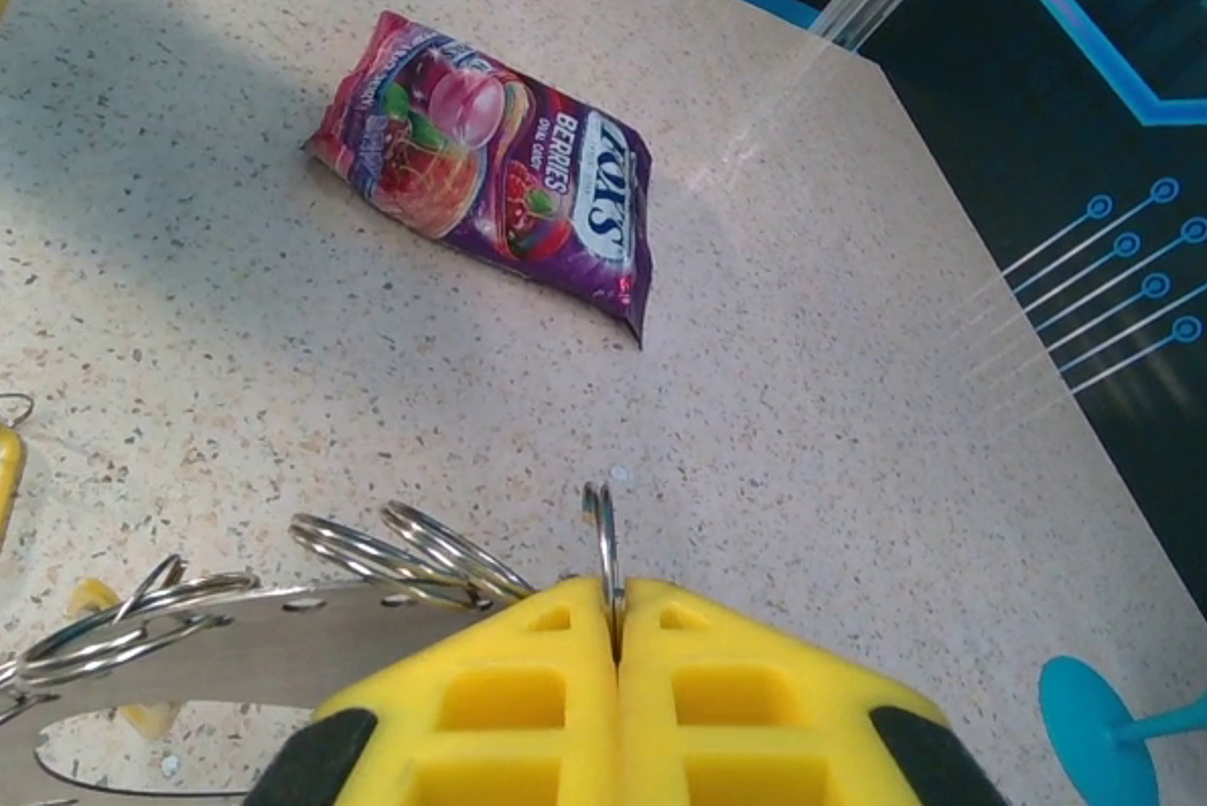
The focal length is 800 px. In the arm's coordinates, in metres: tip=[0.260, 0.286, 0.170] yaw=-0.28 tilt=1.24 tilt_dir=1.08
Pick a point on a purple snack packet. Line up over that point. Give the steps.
Purple snack packet: pixel (489, 161)
Where the gripper would land: below the picture
Offset right in the picture ~ 0.015 m
Offset up in the picture ~ 0.242 m
Picture right, in the arm's axes = (cos(yaw), sin(yaw)) = (cos(-0.28), sin(-0.28)) = (0.961, -0.276)
Picture up, in the arm's axes = (-sin(yaw), cos(yaw)) = (0.276, 0.961)
Move = offset right * picture right + offset up * picture up = 0.015 * (0.961, -0.276) + 0.242 * (0.276, 0.961) = (0.081, 0.228) m
Goal = tip + move = (0.260, 0.286) + (0.081, 0.228) = (0.341, 0.514) m
Distance to move = sqrt(0.081**2 + 0.228**2) = 0.242 m
Already lined up (within 0.02 m)? 0.242 >= 0.02, so no
